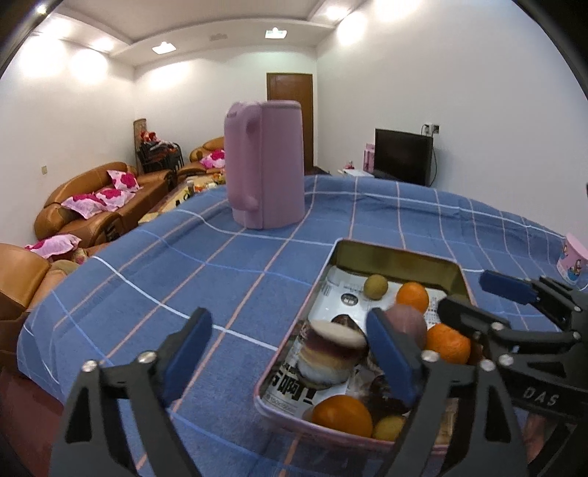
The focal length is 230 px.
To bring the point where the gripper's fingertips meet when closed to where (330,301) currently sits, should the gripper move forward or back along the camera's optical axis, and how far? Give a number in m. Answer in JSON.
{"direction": "forward", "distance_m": 0.093}

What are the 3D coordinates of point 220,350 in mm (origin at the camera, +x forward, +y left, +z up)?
(173, 58, -86)

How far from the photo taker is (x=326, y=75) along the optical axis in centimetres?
301.1

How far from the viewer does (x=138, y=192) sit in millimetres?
2269

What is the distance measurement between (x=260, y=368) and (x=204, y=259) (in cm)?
18.5

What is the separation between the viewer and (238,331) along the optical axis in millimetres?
193

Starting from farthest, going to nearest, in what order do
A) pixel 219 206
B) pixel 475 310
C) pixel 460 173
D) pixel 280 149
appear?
1. pixel 460 173
2. pixel 219 206
3. pixel 280 149
4. pixel 475 310

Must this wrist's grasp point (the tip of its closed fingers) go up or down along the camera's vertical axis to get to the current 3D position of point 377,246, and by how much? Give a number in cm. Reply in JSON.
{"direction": "up", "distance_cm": 4.0}

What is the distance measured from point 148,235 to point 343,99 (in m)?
3.40

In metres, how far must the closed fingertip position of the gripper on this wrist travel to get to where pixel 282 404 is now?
0.07

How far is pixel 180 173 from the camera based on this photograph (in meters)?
2.98

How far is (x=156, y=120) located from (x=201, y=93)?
3.320ft

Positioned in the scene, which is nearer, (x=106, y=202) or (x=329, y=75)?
(x=106, y=202)

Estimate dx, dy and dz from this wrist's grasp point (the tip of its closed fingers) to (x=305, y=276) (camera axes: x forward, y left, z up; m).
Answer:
(0.129, -0.021, 0.005)

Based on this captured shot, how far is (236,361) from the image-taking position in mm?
165

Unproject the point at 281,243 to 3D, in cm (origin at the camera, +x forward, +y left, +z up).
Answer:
(33.6, 1.0, 1.2)

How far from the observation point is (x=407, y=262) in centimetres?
23.2

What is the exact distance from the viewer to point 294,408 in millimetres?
130

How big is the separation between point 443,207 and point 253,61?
4483 mm

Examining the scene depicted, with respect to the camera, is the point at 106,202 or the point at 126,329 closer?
the point at 126,329

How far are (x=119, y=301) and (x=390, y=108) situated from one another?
97.99 inches

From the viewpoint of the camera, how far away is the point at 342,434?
3.16 inches

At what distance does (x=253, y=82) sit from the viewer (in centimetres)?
327.8

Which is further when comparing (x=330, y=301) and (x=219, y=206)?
(x=219, y=206)

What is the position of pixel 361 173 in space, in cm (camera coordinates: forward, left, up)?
(209.4, -74.6, 78.2)

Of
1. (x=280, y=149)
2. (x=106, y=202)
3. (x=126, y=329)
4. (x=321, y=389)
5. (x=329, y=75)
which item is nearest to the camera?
(x=321, y=389)

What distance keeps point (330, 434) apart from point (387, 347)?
0.06 metres
